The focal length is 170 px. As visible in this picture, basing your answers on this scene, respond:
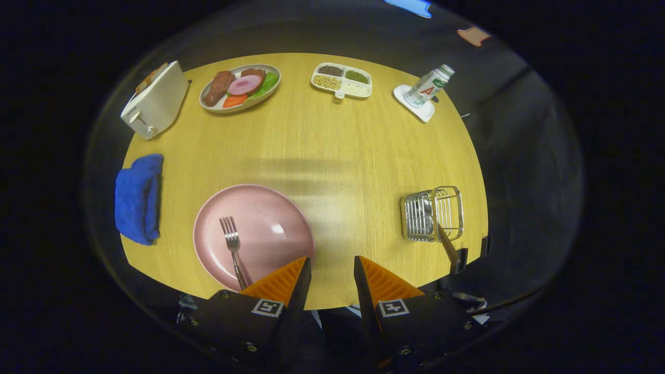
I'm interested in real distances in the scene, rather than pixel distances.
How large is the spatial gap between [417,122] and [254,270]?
561 millimetres

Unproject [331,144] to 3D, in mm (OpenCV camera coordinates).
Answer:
(-11, -99, 315)

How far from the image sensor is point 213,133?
0.832 feet

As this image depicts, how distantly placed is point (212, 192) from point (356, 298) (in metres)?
0.343

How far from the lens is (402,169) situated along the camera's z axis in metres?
0.347

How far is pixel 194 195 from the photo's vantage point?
0.219 m

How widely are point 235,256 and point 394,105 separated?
1.818 feet

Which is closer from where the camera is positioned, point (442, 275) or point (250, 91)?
point (250, 91)

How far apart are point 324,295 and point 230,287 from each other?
0.166 meters

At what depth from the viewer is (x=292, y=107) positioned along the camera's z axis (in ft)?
1.033

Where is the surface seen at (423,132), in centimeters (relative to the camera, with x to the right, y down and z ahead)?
(24.5, -18.4, 40.5)

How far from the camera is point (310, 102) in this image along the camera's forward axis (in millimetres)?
330

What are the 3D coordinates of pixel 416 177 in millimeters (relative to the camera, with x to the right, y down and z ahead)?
(182, -30, 353)

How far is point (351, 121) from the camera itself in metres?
0.344

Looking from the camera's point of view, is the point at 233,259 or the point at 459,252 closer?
the point at 233,259

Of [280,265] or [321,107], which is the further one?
[321,107]

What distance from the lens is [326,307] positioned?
0.761 ft

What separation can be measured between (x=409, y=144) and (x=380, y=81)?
0.287m

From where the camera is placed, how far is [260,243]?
23.4 centimetres

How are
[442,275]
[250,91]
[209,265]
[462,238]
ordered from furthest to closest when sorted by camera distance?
1. [462,238]
2. [442,275]
3. [250,91]
4. [209,265]

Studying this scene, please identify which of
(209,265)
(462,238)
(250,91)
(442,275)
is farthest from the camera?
(462,238)

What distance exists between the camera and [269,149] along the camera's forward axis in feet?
0.918

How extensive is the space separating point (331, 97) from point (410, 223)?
1.201ft
